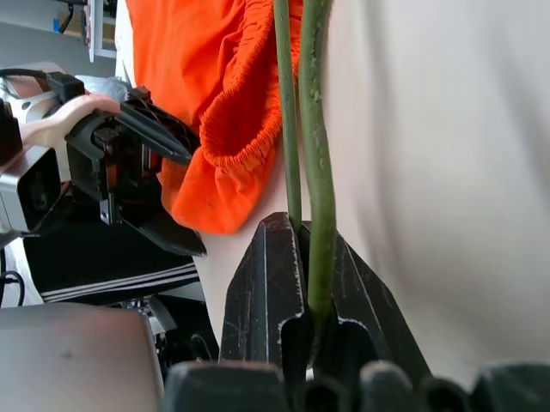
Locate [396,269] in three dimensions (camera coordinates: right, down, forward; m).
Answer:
(0.043, 0.023, 0.118)

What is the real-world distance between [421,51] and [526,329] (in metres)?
0.09

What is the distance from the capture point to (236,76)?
0.16 meters

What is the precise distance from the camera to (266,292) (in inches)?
2.42

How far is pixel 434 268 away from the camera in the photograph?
10.6 cm

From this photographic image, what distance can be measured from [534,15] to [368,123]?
55 millimetres

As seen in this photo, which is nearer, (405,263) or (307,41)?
(307,41)

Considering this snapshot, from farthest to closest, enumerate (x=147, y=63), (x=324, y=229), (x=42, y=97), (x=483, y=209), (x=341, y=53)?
(x=147, y=63) > (x=42, y=97) > (x=341, y=53) > (x=483, y=209) > (x=324, y=229)

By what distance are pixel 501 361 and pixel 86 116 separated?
0.815 feet

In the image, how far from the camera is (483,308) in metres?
0.09

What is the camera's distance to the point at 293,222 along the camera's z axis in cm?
8.9

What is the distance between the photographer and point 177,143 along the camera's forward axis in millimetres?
193

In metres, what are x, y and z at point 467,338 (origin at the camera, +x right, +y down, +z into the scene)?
(0.057, 0.040, 0.098)

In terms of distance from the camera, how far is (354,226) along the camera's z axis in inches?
5.31

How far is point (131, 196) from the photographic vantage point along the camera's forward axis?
0.816 feet

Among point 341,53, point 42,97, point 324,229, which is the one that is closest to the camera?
point 324,229

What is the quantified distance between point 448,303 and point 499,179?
4.0cm

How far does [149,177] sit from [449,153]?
20.5cm

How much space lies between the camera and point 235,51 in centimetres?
18.3

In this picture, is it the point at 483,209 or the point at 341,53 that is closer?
the point at 483,209

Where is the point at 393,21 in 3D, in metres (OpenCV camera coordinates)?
(0.041, -0.063, 0.116)

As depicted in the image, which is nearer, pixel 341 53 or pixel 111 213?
pixel 341 53

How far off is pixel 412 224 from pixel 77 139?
0.20 meters
